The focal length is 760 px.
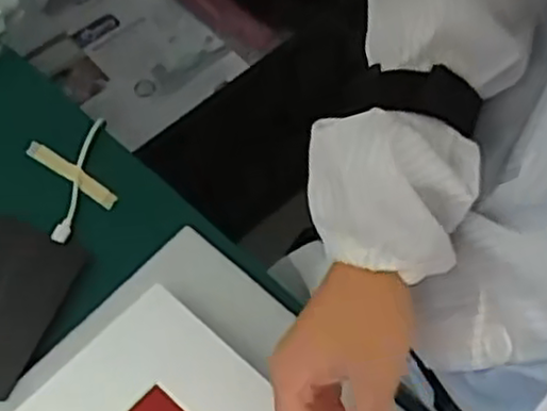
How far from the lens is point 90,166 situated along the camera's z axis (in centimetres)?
57.5

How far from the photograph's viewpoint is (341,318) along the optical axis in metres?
0.384

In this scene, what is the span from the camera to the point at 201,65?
1132 mm

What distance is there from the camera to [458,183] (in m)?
0.372

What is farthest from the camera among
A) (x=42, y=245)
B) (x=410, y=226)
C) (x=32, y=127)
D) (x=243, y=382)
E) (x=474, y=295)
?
(x=32, y=127)

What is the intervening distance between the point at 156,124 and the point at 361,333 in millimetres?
793

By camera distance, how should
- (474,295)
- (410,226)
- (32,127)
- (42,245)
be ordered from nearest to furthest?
(410,226) → (474,295) → (42,245) → (32,127)

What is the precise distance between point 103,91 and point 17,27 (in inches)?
17.38

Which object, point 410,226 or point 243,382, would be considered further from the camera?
point 243,382

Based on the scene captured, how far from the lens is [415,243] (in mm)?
370

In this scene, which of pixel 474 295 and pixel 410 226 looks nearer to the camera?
pixel 410 226

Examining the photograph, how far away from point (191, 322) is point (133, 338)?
39mm

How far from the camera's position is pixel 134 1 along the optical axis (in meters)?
1.201

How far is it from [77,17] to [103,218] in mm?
691

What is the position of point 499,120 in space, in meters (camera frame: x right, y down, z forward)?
(0.120, -0.044, 0.422)

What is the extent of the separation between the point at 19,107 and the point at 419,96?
34.8 centimetres

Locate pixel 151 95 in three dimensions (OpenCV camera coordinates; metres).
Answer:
(-0.179, -0.161, 1.107)

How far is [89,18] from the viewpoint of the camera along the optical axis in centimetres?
116.2

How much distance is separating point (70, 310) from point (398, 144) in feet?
0.844

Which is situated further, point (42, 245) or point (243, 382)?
point (42, 245)

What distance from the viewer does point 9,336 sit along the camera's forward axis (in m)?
0.493

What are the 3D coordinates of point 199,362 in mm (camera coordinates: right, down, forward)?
(-47, 100, 473)

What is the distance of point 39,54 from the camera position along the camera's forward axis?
1.115 metres
